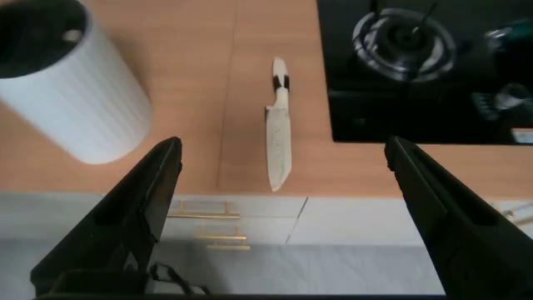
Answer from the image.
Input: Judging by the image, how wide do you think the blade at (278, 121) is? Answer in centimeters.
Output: 4.0 centimeters.
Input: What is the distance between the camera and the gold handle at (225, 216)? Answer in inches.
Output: 22.3 inches.
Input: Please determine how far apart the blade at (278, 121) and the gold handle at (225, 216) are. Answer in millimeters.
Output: 229 millimeters.
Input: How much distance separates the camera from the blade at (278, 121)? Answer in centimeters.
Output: 49.2 centimeters.
